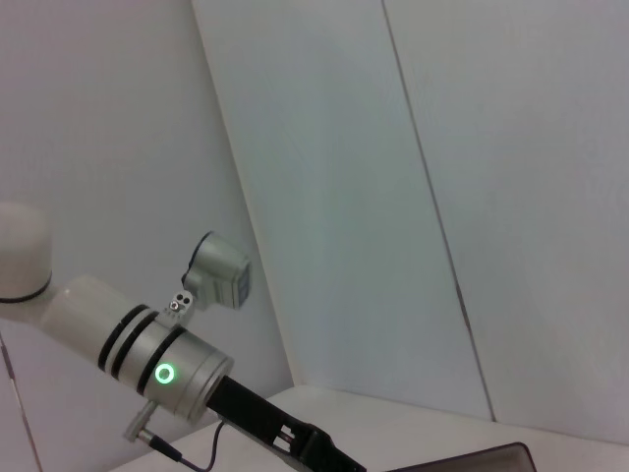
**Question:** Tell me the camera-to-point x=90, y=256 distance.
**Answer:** 900 mm

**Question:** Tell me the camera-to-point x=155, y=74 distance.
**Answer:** 972 mm

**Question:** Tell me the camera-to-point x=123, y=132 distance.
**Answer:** 938 mm

